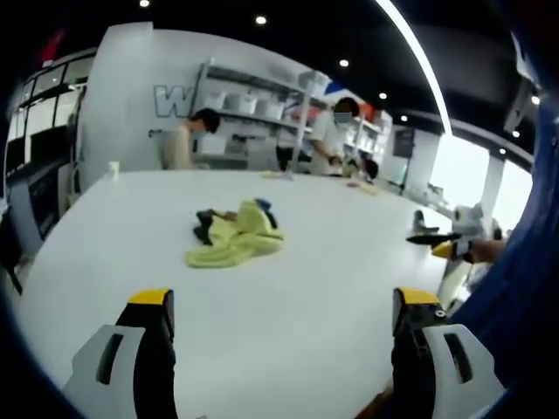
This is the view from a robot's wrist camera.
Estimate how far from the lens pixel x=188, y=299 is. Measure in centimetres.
About 23.8 centimetres.
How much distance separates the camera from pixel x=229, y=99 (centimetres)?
About 208.4 centimetres.
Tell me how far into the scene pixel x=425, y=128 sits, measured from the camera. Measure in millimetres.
About 4101 millimetres.
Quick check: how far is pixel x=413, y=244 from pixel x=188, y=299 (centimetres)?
About 74.6 centimetres.
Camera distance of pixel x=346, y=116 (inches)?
About 60.1 inches.
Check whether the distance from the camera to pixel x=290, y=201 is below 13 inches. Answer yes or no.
No.
